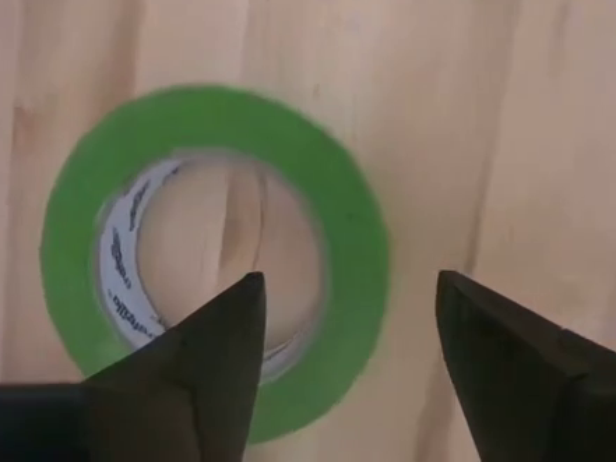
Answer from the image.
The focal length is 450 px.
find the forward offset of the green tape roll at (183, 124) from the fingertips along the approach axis 5.1 cm
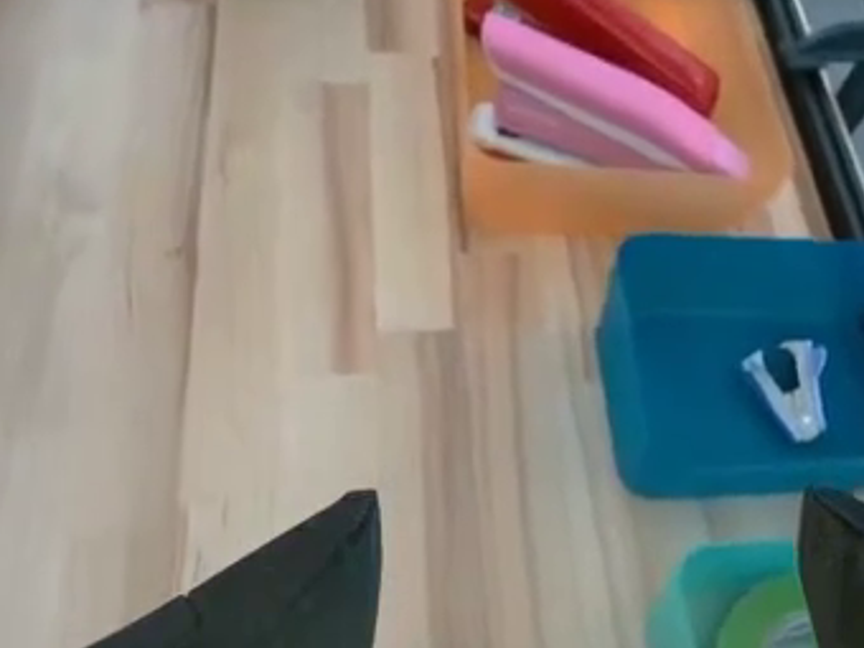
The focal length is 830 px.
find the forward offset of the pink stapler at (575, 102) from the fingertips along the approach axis 38.9 cm
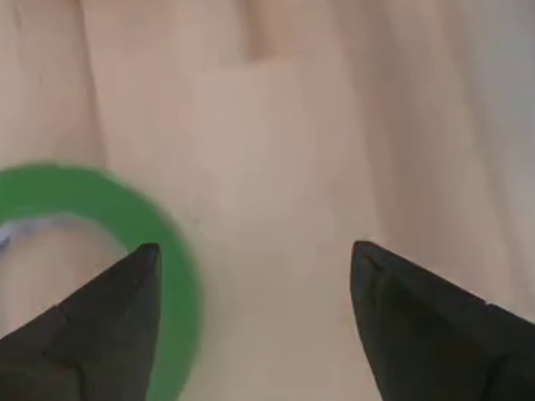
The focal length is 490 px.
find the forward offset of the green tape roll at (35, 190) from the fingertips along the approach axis 8.6 cm
